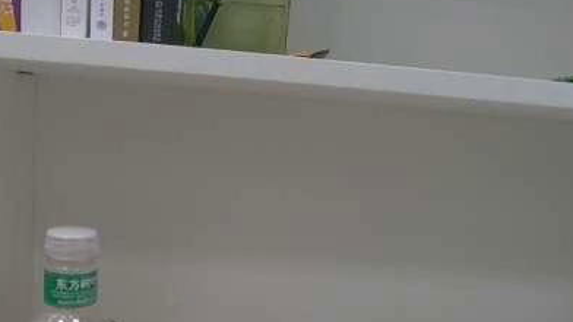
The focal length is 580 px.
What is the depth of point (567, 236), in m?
0.678
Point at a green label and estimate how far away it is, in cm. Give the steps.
Position in the image: (65, 289)
Edge pixels: (44, 289), (97, 289)
Size in the image = 97 - 44 = 53 px
Real size ≈ 3.9 cm
Distance = focal length × real size / size in the image = 580 × 3.9 / 53 = 42.7 cm
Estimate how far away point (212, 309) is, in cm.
67.8
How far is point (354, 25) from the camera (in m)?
0.628
